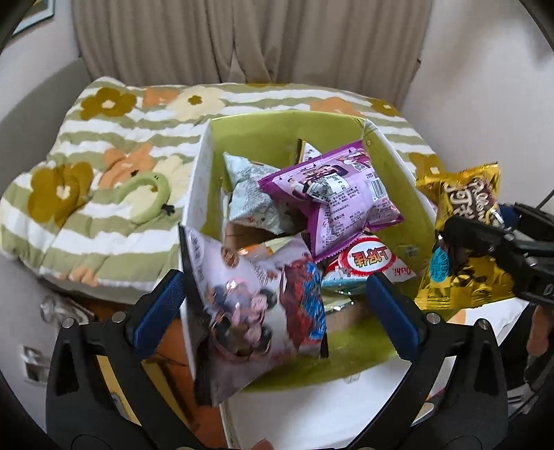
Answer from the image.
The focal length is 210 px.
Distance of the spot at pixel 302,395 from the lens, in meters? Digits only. 0.168
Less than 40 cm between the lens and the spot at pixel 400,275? yes
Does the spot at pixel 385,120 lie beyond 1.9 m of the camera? no
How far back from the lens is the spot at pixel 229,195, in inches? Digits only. 11.6
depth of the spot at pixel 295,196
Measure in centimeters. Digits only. 18.1
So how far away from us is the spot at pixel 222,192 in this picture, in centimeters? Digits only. 28.3
